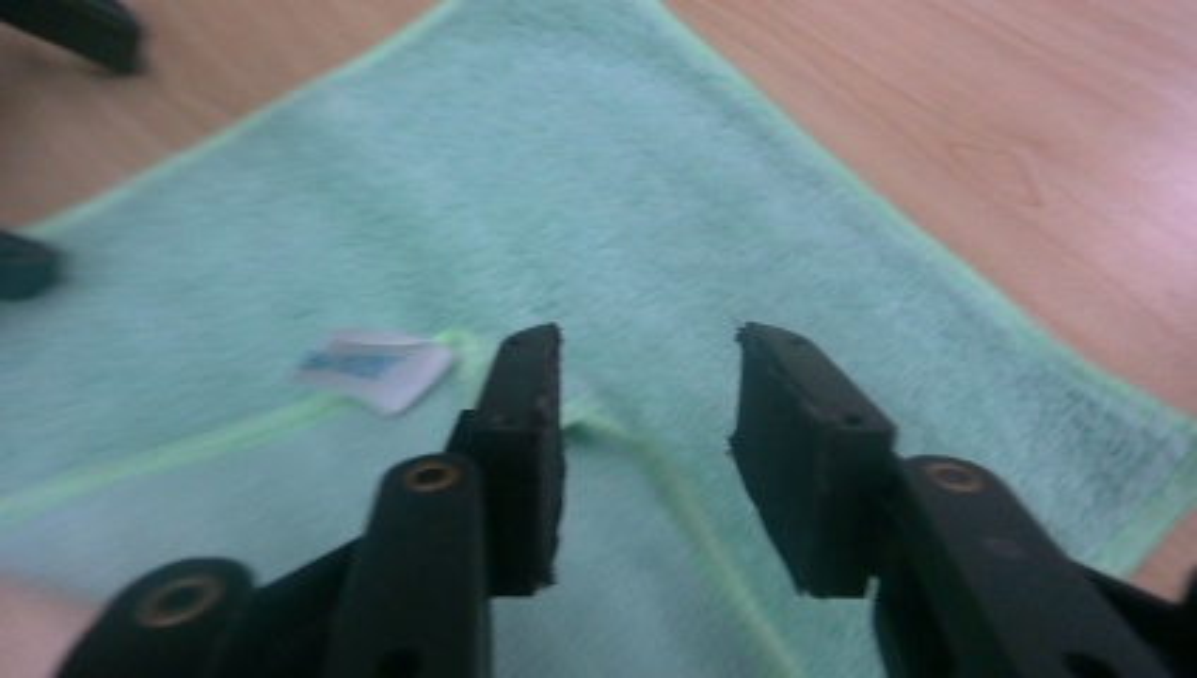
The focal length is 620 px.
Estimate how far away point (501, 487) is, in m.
0.075
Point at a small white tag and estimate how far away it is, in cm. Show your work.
Position in the image: (376, 365)
Opposite edges: (362, 398), (387, 332)
Span in pixels = √((387 - 362)² + (398 - 332)²) = 71 px
Actual span ≈ 1.9 cm
Depth = focal length × actual span / span in pixels = 620 × 1.9 / 71 = 16.6 cm
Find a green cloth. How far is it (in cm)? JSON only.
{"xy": [537, 170], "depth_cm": 18.7}
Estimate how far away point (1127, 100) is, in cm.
19.2
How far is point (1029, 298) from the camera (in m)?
0.164
